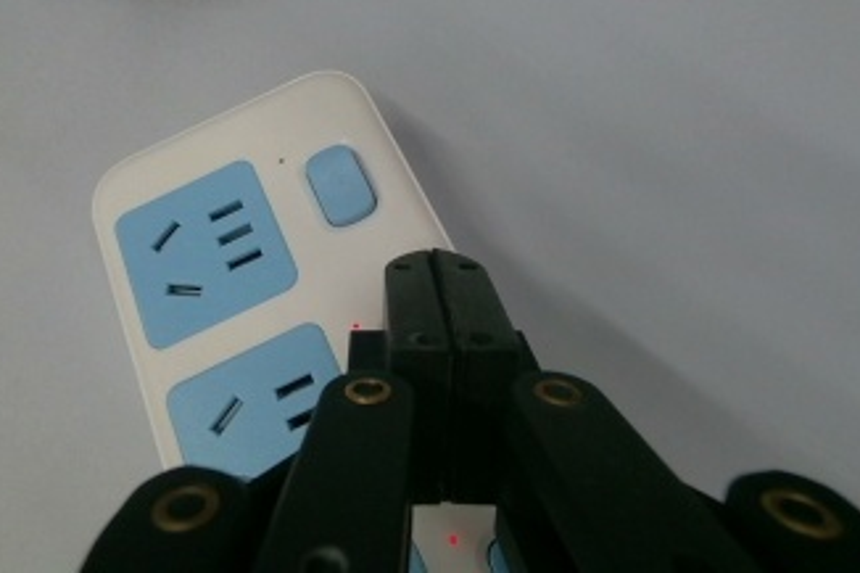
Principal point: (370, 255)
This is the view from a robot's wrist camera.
Where would the switch be in the camera's coordinate system (x right, y up, z backward)? Give x, y, z in centimeters.
Answer:
(-0.7, 1.5, -12.2)
how far is the power strip from the camera along each axis (x right, y up, z backward)? give three numbers in centimeters.
Answer:
(-2.8, -0.6, -11.9)
